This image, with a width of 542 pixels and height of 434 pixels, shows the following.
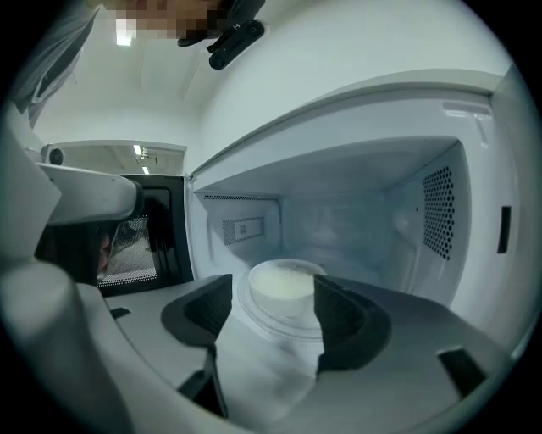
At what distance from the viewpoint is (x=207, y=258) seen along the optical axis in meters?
0.20

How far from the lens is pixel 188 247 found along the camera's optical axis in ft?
0.61

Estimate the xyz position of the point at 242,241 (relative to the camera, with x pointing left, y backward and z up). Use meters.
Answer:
(0.069, -0.299, -0.058)

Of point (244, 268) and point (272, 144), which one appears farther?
point (244, 268)

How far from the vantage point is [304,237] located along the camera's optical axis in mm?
359

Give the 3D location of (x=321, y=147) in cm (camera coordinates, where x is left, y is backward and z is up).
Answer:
(-2.7, -6.2, 3.7)

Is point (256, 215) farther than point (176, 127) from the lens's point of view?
No

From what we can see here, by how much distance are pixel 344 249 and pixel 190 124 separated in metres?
2.81

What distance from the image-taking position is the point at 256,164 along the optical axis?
0.304 feet

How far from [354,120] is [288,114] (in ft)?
0.13

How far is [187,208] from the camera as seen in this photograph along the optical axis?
185mm

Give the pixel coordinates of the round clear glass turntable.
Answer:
[279,329]

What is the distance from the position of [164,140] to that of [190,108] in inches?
30.96

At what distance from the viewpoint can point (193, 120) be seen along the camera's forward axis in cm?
179.1

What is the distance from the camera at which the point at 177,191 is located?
0.17m

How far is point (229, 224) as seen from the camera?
0.883 feet

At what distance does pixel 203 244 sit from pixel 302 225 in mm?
260
